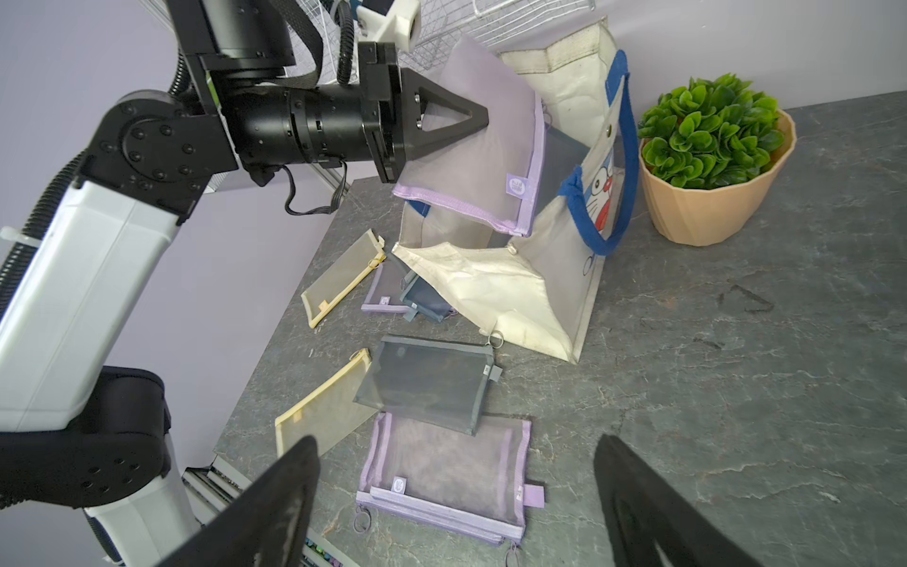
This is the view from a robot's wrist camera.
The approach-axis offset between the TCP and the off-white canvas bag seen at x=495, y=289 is 10.7 inches.
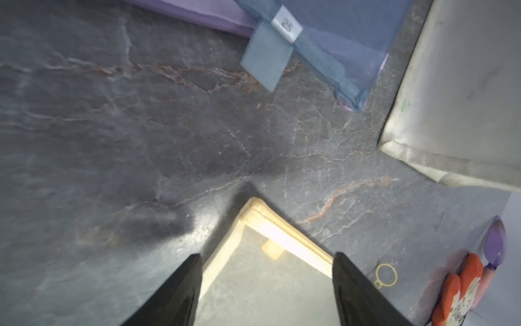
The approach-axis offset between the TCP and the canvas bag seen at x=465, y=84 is 3.1 inches.
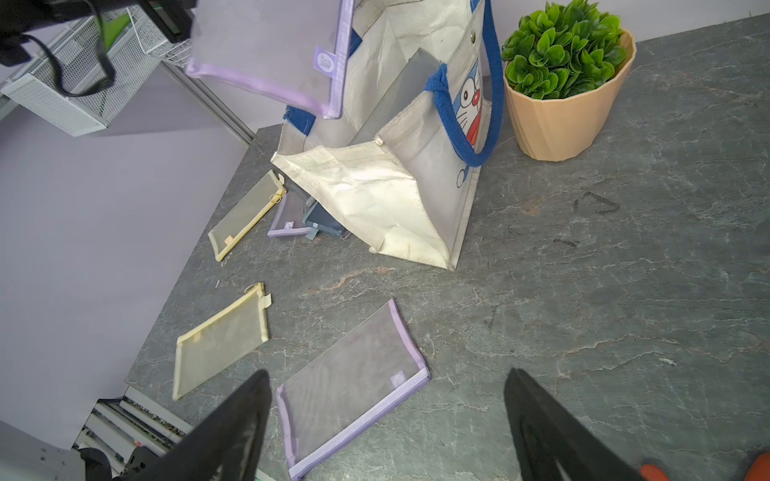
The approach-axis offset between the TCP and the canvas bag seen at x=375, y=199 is 10.2 inches.
